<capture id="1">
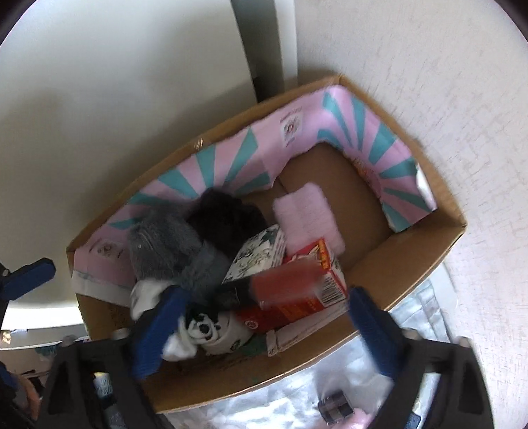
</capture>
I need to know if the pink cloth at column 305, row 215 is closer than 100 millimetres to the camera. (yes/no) No
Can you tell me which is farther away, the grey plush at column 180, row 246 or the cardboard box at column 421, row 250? grey plush
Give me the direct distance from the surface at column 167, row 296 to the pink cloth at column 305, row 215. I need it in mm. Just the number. 140
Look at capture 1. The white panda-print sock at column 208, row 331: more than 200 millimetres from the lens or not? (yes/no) No
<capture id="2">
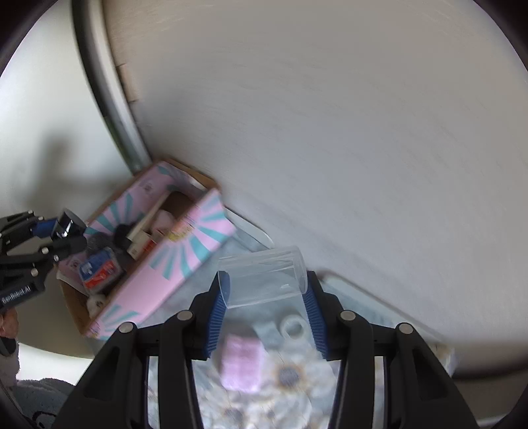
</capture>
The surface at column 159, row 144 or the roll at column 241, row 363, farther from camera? surface at column 159, row 144
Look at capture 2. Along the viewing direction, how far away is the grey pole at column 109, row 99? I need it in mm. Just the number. 245
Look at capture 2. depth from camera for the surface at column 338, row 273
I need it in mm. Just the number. 277
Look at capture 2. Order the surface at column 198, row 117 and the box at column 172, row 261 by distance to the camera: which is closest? surface at column 198, row 117
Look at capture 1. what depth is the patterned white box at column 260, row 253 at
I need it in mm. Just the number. 170
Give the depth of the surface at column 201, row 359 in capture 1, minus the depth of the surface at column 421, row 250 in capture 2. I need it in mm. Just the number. 31
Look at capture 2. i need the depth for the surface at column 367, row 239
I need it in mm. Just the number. 196
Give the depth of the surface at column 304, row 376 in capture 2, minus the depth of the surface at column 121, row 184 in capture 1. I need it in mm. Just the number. 31
